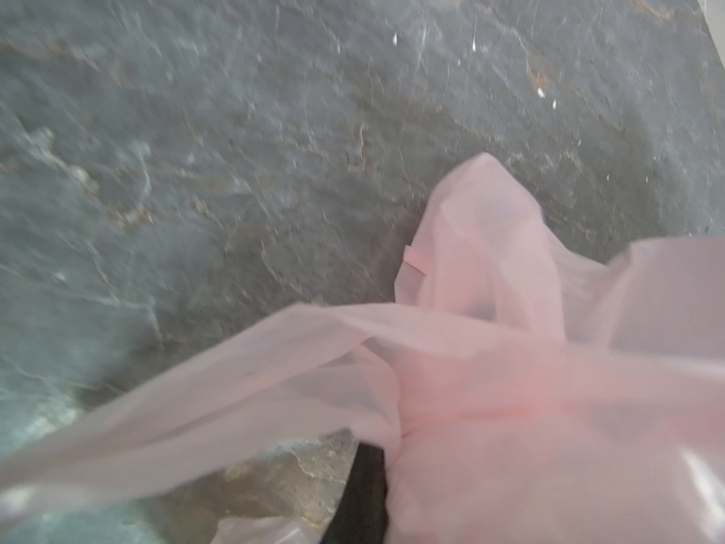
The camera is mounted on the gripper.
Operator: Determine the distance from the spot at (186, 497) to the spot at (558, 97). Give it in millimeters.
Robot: 286 mm
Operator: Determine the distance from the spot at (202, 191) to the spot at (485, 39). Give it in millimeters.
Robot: 176 mm
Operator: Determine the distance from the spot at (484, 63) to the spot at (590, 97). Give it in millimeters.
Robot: 105 mm
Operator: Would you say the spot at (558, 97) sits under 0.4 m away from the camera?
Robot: Yes
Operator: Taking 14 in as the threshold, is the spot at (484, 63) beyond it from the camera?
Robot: No
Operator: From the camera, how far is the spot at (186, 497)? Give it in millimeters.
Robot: 121 mm
